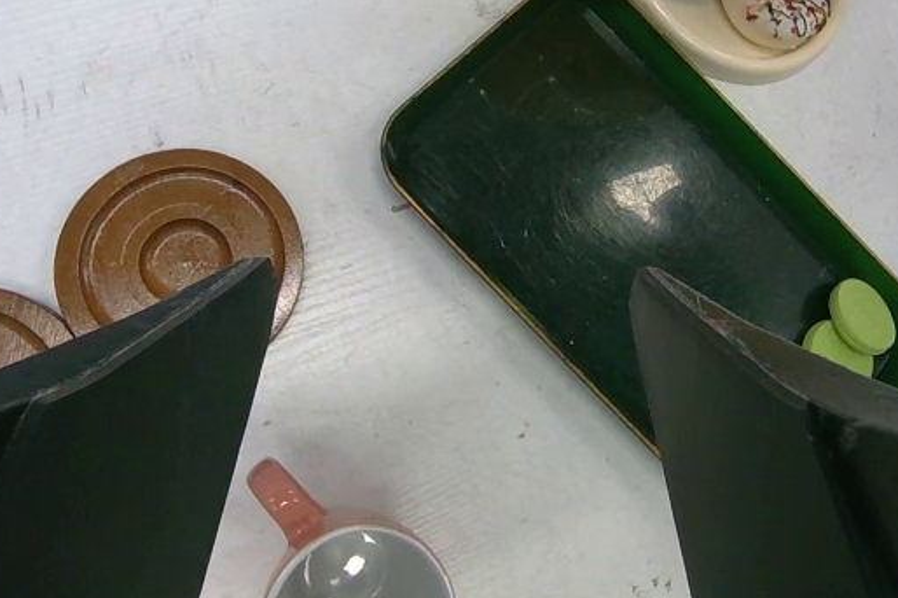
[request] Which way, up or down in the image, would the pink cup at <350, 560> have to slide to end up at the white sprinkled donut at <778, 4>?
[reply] up
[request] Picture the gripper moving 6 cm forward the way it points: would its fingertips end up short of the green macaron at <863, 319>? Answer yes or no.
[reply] yes
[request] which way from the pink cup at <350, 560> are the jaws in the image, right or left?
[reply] right
